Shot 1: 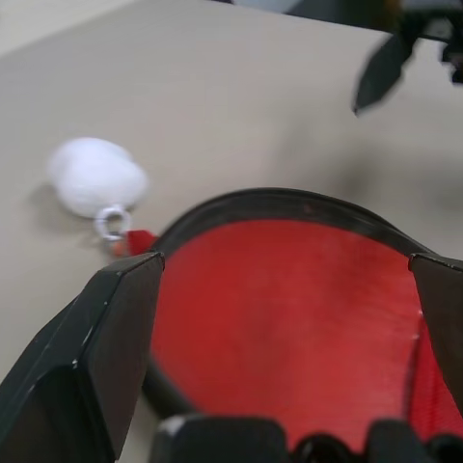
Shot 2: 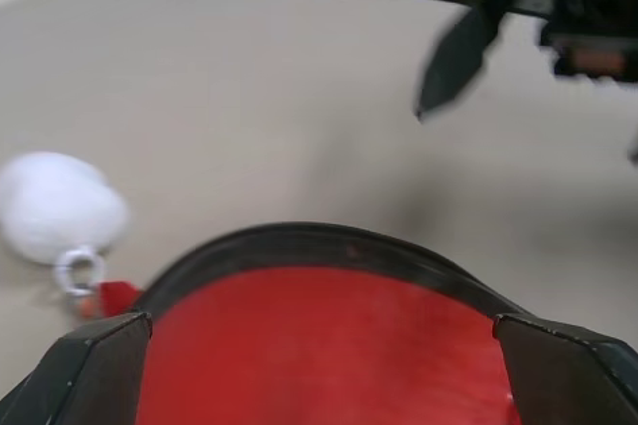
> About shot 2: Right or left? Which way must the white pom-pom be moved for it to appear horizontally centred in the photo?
Right.
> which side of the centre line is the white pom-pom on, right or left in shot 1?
Left.
